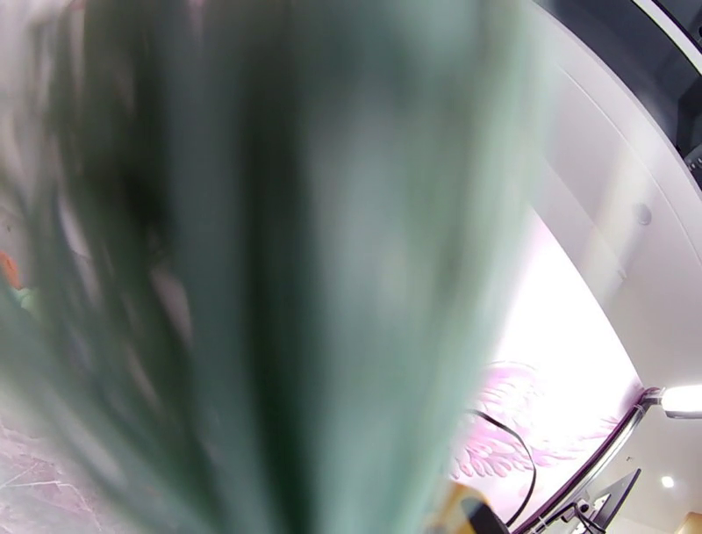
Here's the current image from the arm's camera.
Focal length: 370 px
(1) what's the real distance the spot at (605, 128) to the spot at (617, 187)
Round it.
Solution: 19 cm.
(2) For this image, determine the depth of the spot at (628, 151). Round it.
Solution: 87 cm.
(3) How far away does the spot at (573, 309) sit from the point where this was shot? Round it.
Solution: 62 cm.
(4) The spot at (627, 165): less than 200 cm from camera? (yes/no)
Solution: Yes.
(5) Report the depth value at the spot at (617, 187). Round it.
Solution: 85 cm.
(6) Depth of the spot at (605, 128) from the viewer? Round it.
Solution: 85 cm.
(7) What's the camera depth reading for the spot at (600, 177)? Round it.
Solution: 83 cm.
